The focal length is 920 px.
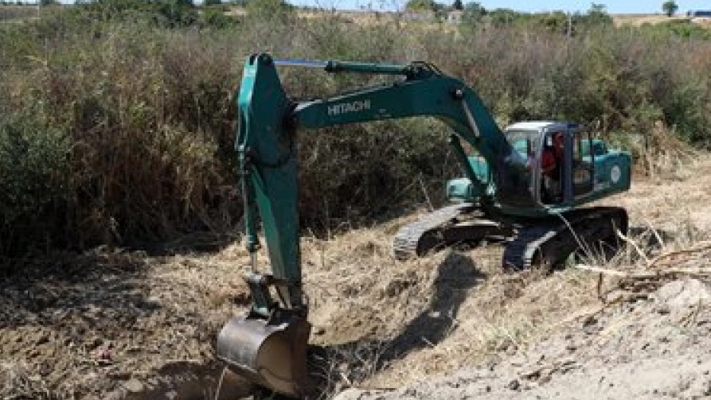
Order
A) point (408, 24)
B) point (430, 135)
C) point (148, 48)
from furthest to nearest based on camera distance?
point (408, 24), point (430, 135), point (148, 48)

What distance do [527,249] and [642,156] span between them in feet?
23.1

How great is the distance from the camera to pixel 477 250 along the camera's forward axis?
8.38 meters

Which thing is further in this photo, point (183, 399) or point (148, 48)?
point (148, 48)

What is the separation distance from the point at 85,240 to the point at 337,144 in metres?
3.22

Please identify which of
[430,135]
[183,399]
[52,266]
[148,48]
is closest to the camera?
[183,399]

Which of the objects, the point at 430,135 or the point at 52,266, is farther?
the point at 430,135

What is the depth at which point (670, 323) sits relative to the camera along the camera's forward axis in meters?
4.88

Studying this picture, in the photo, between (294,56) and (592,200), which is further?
(294,56)

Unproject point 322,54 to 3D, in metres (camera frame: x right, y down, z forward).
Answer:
(-0.42, -1.84, 11.60)

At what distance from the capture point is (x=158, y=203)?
9.62 m

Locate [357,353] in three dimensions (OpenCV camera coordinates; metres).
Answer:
(0.01, 1.15, 6.88)

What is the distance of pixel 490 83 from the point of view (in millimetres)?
13529

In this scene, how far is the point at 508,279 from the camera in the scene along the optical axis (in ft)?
24.8

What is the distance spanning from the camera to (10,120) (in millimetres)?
8092

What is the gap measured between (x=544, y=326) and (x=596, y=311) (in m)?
0.48

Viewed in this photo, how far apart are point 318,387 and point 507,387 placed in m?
2.16

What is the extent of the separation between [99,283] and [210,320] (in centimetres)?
112

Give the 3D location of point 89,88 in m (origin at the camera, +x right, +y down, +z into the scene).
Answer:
(-2.65, -1.11, 9.22)

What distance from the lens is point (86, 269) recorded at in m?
8.13

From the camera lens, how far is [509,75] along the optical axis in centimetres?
1414

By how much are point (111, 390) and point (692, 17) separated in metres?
64.0

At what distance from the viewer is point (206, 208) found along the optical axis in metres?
9.99
